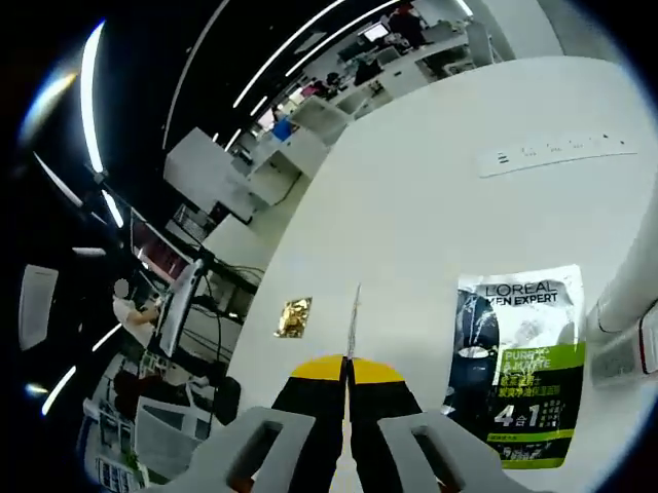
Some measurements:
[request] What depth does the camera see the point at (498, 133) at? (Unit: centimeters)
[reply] About 23.2 cm from the camera.
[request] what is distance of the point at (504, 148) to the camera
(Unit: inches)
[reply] 8.3 in from the camera.
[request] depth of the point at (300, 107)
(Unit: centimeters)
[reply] 134.6 cm from the camera.
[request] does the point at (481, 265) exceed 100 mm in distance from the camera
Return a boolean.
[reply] True
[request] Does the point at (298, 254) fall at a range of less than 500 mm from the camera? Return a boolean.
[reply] True
